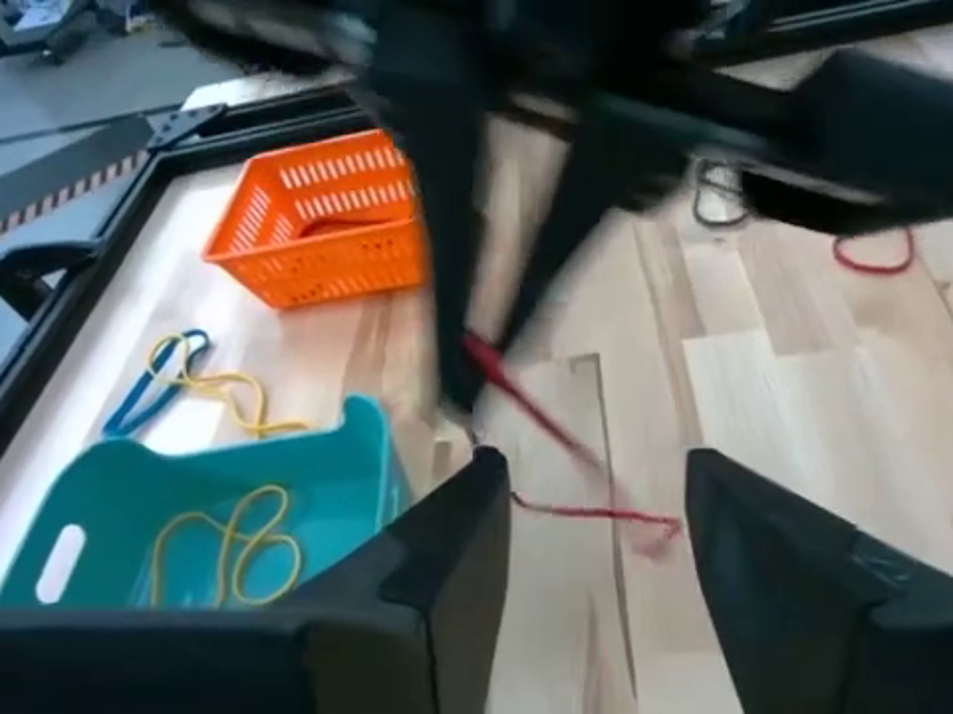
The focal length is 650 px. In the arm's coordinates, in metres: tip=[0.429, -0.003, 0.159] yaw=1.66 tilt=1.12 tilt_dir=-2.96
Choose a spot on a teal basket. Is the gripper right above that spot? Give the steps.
Teal basket: pixel (128, 486)
Where the gripper would land: below the picture
Error right in the picture ≈ -0.231 m
Error up in the picture ≈ 0.102 m
Picture right, in the arm's axes = (cos(yaw), sin(yaw)) = (cos(1.66), sin(1.66)) = (-0.089, 0.996)
Picture up, in the arm's axes = (-sin(yaw), cos(yaw)) = (-0.996, -0.089)
Move = error right · picture right + error up · picture up = -0.231 · (-0.089, 0.996) + 0.102 · (-0.996, -0.089) = (-0.081, -0.239) m
New position = tip + move = (0.429, -0.003) + (-0.081, -0.239) = (0.348, -0.242) m
Distance to move = √((-0.081)² + (-0.239)²) = 0.252 m
Lined up (within 0.02 m)? 0.252 ≥ 0.02, so no
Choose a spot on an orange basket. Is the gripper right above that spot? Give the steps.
Orange basket: pixel (344, 195)
Where the gripper would land: below the picture
Error right in the picture ≈ -0.177 m
Error up in the picture ≈ 0.341 m
Picture right, in the arm's axes = (cos(yaw), sin(yaw)) = (cos(1.66), sin(1.66)) = (-0.089, 0.996)
Picture up, in the arm's axes = (-sin(yaw), cos(yaw)) = (-0.996, -0.089)
Move = error right · picture right + error up · picture up = -0.177 · (-0.089, 0.996) + 0.341 · (-0.996, -0.089) = (-0.324, -0.207) m
New position = tip + move = (0.429, -0.003) + (-0.324, -0.207) = (0.105, -0.210) m
Distance to move = √((-0.324)² + (-0.207)²) = 0.384 m
Lined up (within 0.02 m)? 0.384 ≥ 0.02, so no
